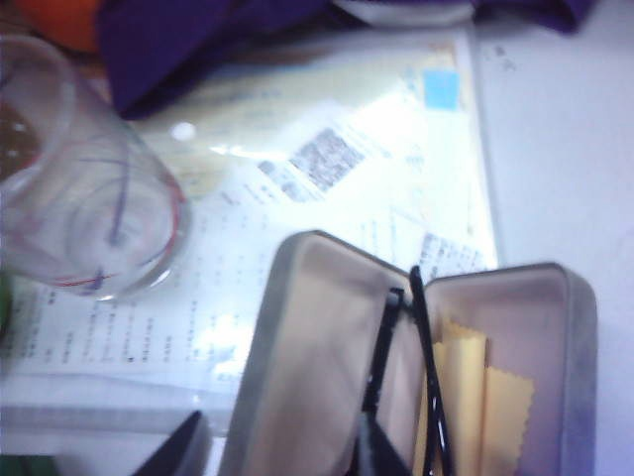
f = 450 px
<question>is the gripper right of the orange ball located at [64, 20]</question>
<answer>yep</answer>
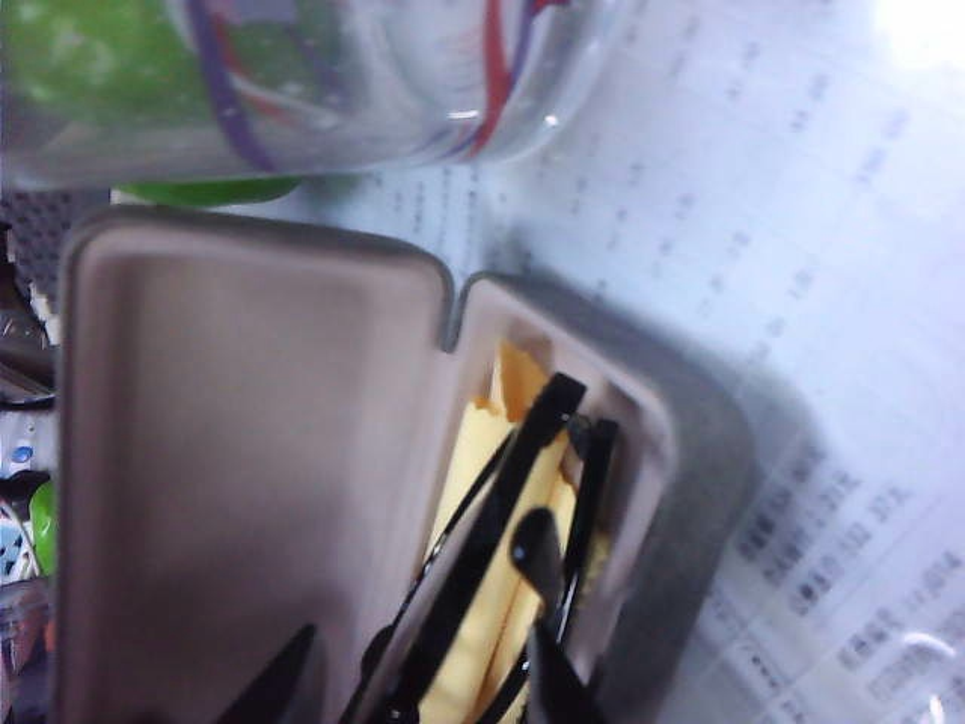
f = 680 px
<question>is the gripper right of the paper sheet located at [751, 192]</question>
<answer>nope</answer>
